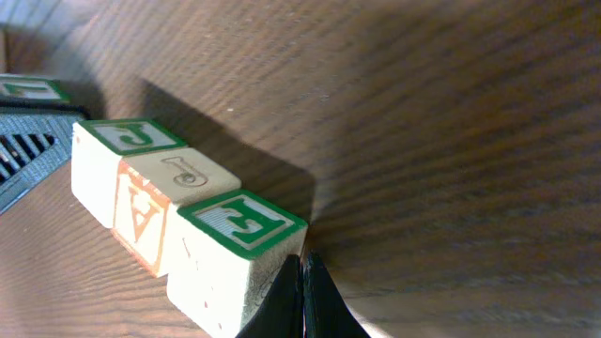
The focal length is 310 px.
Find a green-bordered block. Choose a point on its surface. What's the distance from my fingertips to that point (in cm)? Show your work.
Where the fingertips would meet: pixel (297, 279), depth: about 9.5 cm
Green-bordered block: pixel (107, 140), depth: about 10.4 cm
Forward = object depth - fingertip depth = 10.4 - 9.5 = 0.9 cm
Right of the fingertips: about -6.5 cm
Down from the fingertips: about -4.4 cm
Straight-line distance = sqrt(forward^2 + right^2 + down^2) = sqrt(0.9^2 + (-6.5)^2 + (-4.4)^2) = 7.9 cm
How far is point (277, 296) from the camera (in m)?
0.067
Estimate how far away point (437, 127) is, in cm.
7.3
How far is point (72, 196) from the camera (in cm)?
19.0
